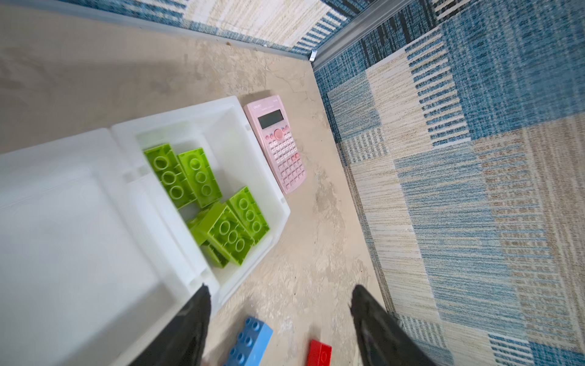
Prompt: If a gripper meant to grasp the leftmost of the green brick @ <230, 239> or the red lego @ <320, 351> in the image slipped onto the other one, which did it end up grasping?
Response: The red lego

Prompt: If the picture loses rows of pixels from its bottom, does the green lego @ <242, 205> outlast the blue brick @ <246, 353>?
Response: Yes

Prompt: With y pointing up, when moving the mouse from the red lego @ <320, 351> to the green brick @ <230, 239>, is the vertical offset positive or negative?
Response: Positive

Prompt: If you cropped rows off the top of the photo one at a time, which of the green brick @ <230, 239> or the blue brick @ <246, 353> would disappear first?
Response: The green brick

